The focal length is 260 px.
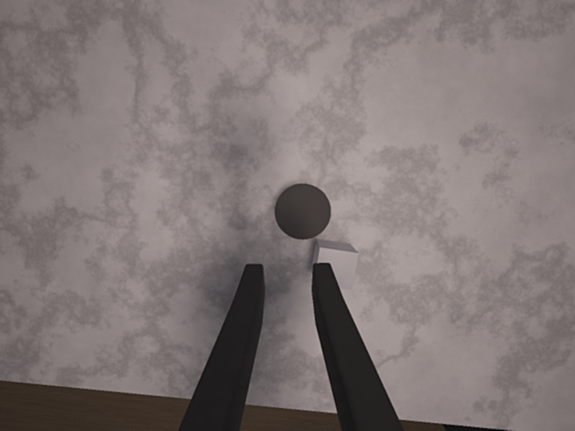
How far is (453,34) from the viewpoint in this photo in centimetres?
21.0

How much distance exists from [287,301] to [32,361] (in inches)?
10.48

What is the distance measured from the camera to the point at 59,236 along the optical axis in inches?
9.49

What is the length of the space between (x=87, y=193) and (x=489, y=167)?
1.185 feet

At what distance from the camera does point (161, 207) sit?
0.771ft

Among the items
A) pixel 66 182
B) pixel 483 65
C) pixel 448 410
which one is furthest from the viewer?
pixel 448 410

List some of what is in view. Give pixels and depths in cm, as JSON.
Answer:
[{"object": "cap", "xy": [303, 211], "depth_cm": 21.6}, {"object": "block", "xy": [338, 259], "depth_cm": 20.6}]

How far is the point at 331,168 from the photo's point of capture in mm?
227

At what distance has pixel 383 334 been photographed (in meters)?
0.247

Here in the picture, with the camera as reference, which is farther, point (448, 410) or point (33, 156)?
point (448, 410)

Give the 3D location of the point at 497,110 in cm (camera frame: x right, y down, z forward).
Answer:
(17.9, -8.9, 21.8)

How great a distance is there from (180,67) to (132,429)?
1728 millimetres

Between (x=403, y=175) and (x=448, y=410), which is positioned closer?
(x=403, y=175)

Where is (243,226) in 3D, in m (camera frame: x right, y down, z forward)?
(-0.041, 0.010, 0.236)

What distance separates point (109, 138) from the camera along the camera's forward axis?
0.747 feet

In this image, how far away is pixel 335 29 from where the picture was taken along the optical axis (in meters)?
0.212

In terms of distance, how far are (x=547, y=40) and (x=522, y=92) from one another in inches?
1.71

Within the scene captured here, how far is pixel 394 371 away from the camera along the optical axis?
25.2 cm
